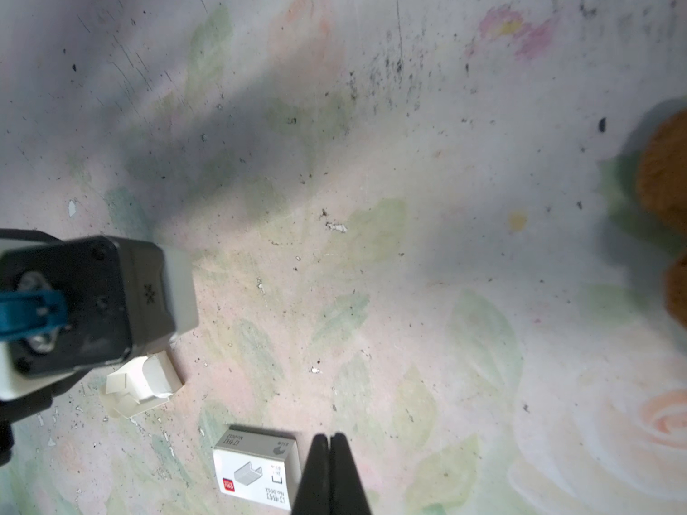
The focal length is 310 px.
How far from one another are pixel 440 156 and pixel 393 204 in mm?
29

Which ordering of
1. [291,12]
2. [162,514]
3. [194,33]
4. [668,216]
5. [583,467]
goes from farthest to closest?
[162,514]
[194,33]
[291,12]
[583,467]
[668,216]

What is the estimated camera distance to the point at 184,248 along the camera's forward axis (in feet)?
0.66

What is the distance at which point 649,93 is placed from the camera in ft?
0.39

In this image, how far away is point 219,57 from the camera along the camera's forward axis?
0.18 metres

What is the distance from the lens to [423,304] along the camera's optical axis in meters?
0.15

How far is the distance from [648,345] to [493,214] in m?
0.07

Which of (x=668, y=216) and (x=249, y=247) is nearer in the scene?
(x=668, y=216)

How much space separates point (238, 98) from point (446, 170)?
121 mm

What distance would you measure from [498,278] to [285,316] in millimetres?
113

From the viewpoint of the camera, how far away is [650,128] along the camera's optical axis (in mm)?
120

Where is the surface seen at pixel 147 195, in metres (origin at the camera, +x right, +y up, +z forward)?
(-0.137, 0.040, 0.207)

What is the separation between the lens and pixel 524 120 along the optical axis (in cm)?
13.2

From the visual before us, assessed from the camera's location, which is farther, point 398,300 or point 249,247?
point 249,247

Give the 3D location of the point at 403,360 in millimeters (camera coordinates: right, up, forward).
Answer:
(30, -50, 158)

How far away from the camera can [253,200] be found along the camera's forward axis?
0.18 m

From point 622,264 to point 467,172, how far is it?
0.07 m

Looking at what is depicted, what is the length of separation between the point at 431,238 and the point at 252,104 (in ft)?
0.39

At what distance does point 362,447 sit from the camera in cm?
17.1

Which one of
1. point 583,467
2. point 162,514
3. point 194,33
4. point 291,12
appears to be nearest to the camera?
point 583,467

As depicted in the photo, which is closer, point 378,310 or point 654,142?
point 654,142

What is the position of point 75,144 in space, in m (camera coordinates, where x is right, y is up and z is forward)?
(-0.206, 0.081, 0.228)

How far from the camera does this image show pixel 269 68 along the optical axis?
0.550ft
